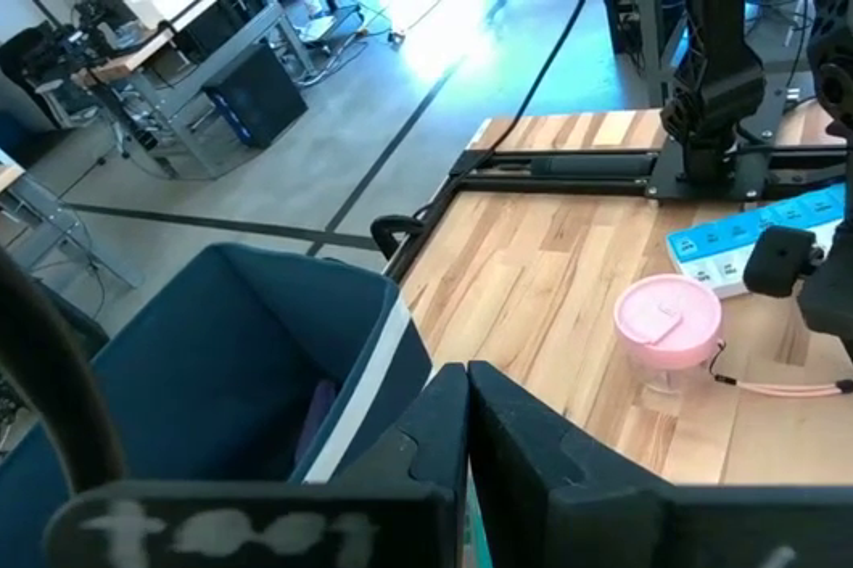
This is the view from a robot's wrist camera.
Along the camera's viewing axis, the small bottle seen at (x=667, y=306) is 473 millimeters out.
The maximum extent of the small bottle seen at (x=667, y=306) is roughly 120 millimeters.
